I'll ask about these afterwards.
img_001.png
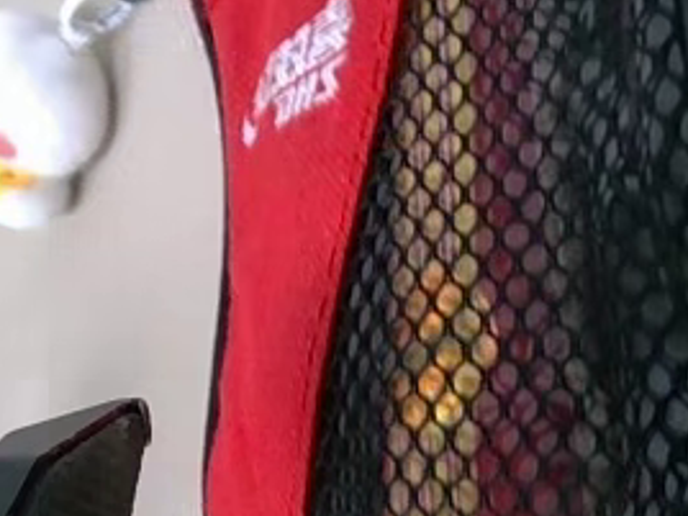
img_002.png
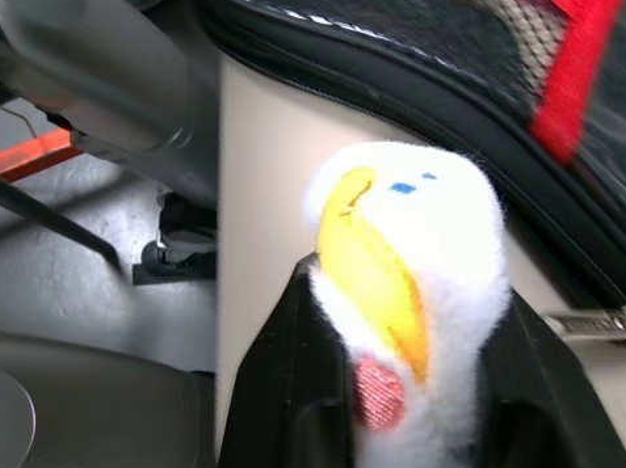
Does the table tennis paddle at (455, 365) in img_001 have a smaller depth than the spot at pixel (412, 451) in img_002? No.
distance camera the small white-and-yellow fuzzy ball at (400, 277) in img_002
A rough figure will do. Approximately 0.06 metres.
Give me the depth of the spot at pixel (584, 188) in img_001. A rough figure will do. Approximately 0.10 metres.
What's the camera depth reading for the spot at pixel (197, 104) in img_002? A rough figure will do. Approximately 0.40 metres.
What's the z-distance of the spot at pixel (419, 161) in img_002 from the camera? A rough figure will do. Approximately 0.07 metres.
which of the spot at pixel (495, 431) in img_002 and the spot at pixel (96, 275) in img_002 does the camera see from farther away The spot at pixel (96, 275) in img_002.
